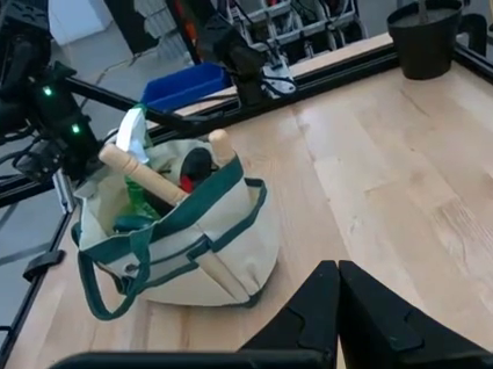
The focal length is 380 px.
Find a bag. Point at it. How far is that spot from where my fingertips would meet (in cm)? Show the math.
Where the fingertips would meet: pixel (334, 277), depth ≈ 10.9 cm
Bag: pixel (196, 260), depth ≈ 32.2 cm
Forward = object depth - fingertip depth = 32.2 - 10.9 = 21.3 cm
Right of the fingertips ≈ -9.8 cm
Down from the fingertips ≈ 2.2 cm
Total distance = √(forward² + right² + down²) = √(21.3² + (-9.8)² + 2.2²) = 23.5 cm
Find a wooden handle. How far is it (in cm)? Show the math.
Pixel: (224, 154)
Edge pixels: (214, 130), (228, 162)
Size in the image = √((228 - 214)² + (162 - 130)²) = 35 px
Real size ≈ 2.9 cm
Depth = focal length · real size / size in the image = 380 · 2.9 / 35 = 31.5 cm
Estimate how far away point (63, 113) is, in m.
0.513
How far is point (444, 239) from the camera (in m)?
0.390
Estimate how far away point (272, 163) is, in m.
0.590
